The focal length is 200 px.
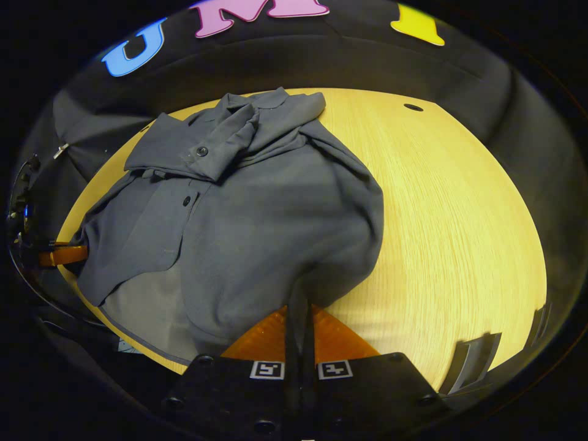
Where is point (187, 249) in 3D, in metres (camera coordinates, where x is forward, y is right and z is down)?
(0.183, -0.111, 0.034)

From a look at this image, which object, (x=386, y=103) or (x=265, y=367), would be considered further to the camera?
(x=386, y=103)

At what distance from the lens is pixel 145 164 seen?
24.9 centimetres

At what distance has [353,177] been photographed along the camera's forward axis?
20.0 centimetres

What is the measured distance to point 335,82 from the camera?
1.480 feet

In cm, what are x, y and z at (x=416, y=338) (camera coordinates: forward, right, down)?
(10.8, 9.9, 10.7)

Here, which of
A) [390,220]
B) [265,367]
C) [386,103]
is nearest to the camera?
[265,367]

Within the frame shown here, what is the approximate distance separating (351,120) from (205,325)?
414 mm

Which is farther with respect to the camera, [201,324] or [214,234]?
[214,234]

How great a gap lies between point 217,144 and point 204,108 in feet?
1.60

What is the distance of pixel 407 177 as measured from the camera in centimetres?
21.6

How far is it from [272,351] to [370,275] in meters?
0.10

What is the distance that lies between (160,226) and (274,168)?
0.559 ft

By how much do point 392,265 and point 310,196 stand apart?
0.363 ft

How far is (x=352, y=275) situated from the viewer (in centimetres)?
14.6

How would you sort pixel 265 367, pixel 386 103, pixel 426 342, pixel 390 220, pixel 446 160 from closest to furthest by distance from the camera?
pixel 265 367, pixel 426 342, pixel 390 220, pixel 446 160, pixel 386 103

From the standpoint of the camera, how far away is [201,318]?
134 millimetres

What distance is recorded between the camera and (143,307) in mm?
144

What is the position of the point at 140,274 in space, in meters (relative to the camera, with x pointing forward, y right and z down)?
(0.170, -0.180, 0.069)

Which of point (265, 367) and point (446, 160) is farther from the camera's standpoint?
point (446, 160)

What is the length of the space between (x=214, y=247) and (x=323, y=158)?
0.580 feet

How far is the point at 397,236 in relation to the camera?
0.17 meters

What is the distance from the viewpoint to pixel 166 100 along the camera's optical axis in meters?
0.51
